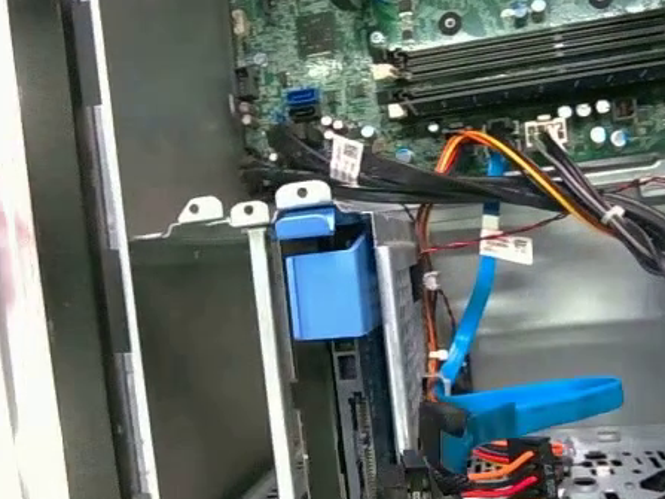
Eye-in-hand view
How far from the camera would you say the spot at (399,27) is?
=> 313 mm.
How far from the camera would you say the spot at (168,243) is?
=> 251 mm.
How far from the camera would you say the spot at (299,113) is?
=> 321 mm.
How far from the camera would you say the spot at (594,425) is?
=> 311 mm.
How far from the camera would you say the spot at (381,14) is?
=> 316 mm.
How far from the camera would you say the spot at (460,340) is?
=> 256 mm.
